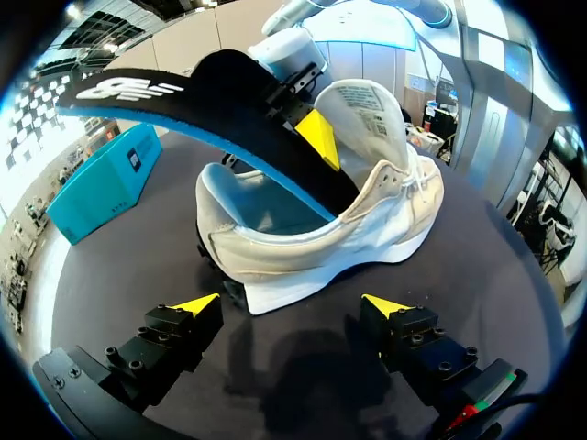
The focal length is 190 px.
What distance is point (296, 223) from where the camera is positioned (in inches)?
6.97

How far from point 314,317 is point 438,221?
8.16 inches

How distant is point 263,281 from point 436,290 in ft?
0.56

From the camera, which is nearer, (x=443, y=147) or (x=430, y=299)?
(x=430, y=299)

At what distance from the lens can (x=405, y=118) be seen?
192.9cm

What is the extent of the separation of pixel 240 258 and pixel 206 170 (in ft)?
0.20

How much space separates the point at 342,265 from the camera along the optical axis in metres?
0.16

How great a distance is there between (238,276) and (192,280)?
10.2cm

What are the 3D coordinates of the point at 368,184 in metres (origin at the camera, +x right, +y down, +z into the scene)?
(0.047, -0.025, 0.112)

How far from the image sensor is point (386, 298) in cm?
15.8

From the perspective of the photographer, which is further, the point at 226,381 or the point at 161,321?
the point at 226,381

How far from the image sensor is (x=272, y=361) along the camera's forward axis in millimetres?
132

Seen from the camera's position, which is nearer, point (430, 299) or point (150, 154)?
point (430, 299)

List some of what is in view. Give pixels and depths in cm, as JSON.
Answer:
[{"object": "shoe", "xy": [367, 230], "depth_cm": 13.2}]

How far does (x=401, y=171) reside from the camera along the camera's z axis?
4.77 inches

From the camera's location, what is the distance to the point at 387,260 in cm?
17.3

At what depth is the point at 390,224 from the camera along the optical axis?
14.9 centimetres

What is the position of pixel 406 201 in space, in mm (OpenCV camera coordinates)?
(105, -21, 155)
